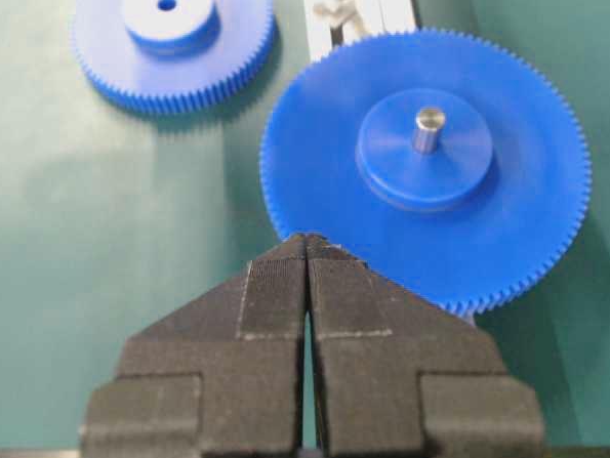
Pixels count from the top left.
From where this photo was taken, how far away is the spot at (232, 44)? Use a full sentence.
Seen from the camera, the spot at (232, 44) lies at a depth of 0.374 m.
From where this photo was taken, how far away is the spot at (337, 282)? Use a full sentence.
Seen from the camera, the spot at (337, 282) lies at a depth of 0.118 m.
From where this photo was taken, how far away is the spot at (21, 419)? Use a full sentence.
Seen from the camera, the spot at (21, 419) lies at a depth of 0.305 m.
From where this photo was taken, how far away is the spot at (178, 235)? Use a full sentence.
Seen from the camera, the spot at (178, 235) lies at a depth of 0.342 m.
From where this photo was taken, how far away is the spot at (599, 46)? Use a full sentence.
Seen from the camera, the spot at (599, 46) lies at a depth of 0.383 m.
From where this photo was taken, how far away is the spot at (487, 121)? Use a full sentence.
Seen from the camera, the spot at (487, 121) lies at a depth of 0.306 m.
